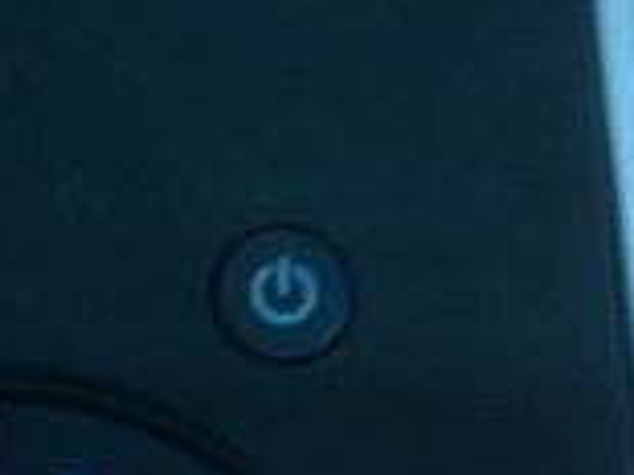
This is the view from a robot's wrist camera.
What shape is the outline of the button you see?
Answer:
Round
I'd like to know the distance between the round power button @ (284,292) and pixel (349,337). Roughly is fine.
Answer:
7mm
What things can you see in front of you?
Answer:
A dark panel with a power button and a curved dark edge
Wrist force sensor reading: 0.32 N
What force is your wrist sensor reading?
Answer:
My wrist sensor is reading 0.32 N.
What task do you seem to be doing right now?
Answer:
Possibly pressing a power button
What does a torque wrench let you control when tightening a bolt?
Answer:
How much torque is applied
